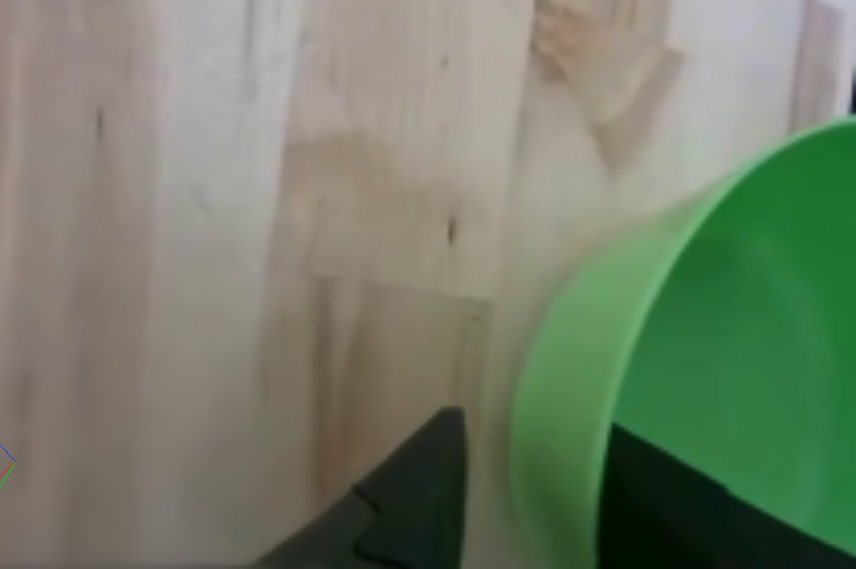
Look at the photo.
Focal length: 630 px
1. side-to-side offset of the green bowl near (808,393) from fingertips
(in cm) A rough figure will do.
7cm to the right
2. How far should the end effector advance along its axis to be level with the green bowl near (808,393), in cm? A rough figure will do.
4cm
